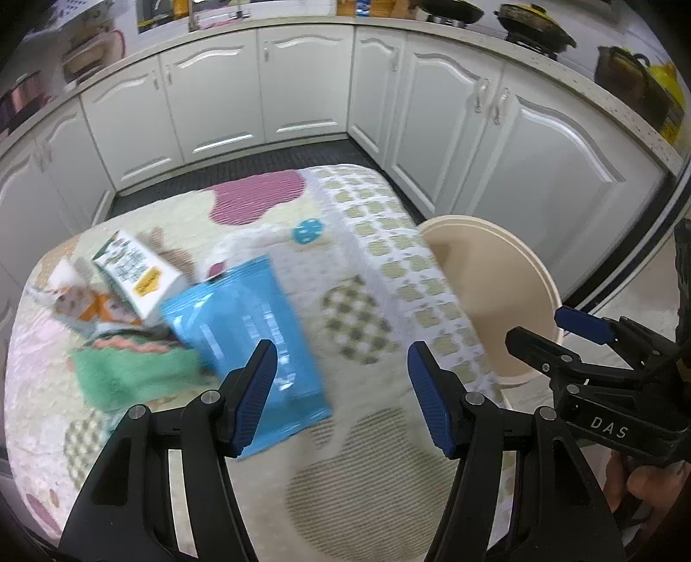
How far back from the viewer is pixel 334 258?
0.758ft

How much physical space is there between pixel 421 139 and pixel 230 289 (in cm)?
89.3

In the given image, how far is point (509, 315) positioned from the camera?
0.408 metres

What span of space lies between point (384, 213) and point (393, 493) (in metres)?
0.245

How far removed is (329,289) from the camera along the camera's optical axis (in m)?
0.212

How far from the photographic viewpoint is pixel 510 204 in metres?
0.565

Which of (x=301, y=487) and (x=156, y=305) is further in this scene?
(x=156, y=305)

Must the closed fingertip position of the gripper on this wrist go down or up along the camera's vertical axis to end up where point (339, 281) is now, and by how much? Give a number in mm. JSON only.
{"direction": "up", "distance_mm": 36}

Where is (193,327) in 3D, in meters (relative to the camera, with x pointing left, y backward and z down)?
(0.097, -0.152, 0.029)

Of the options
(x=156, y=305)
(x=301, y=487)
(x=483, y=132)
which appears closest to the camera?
(x=301, y=487)

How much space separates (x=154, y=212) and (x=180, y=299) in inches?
7.07

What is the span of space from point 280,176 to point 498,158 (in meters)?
0.572

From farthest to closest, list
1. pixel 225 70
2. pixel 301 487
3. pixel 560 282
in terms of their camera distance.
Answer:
pixel 225 70, pixel 560 282, pixel 301 487

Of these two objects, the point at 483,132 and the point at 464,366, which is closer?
the point at 464,366

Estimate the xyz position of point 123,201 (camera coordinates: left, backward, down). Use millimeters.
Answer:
(1207, -1049, -447)

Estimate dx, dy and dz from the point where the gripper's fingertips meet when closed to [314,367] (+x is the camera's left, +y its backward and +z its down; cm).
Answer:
(1.7, -2.8, 1.8)

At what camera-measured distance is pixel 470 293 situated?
0.482 metres

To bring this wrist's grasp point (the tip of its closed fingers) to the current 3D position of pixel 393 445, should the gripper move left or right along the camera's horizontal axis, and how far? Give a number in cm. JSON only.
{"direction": "right", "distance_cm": 3.4}

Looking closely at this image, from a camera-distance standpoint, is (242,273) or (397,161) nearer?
(242,273)

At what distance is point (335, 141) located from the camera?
136.9cm

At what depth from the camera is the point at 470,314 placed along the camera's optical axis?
0.511m

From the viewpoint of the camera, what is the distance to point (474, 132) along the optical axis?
1.903ft

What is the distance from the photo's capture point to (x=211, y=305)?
0.164 meters

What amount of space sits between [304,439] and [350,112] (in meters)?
1.486

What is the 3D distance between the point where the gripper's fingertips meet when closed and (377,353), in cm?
6.1

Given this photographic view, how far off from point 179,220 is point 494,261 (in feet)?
1.545

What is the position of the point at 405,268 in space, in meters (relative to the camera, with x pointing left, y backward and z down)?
(-0.055, -0.226, -0.012)
